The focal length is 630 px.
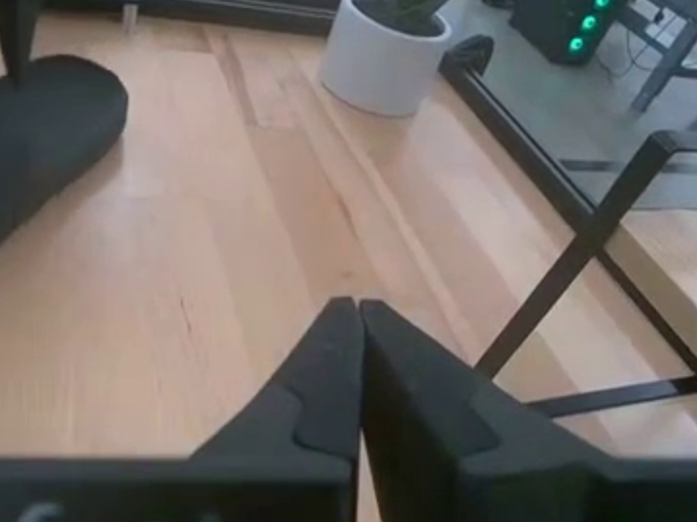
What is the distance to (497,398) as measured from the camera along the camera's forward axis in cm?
7.3

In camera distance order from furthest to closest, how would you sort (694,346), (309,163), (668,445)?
(309,163) > (668,445) > (694,346)

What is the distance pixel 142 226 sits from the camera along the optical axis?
0.356m

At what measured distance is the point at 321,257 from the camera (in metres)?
0.387

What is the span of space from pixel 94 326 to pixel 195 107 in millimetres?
219

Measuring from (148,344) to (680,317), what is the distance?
0.224 metres

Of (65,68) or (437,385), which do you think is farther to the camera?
(65,68)

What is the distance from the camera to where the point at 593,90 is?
127.45 inches

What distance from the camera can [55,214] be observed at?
0.339 m

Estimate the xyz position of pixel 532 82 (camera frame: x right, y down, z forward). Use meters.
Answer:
(0.883, -0.866, 3.075)

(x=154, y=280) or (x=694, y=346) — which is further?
(x=154, y=280)

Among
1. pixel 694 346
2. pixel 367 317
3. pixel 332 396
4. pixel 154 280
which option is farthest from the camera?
pixel 154 280

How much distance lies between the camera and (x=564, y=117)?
288.7cm

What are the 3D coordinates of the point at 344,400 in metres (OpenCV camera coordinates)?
(-0.001, 0.015, 0.070)

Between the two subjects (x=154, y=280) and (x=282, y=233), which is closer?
(x=154, y=280)

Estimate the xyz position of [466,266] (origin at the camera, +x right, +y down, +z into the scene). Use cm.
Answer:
(7.8, 0.3, 42.7)

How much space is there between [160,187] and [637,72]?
146.33 inches

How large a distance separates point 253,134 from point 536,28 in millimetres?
3456

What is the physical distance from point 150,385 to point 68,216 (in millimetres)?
119

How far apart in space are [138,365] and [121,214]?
106 mm

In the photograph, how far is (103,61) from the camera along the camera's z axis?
46.6 centimetres

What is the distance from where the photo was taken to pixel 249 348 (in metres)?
0.321

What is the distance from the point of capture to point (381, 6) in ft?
1.739
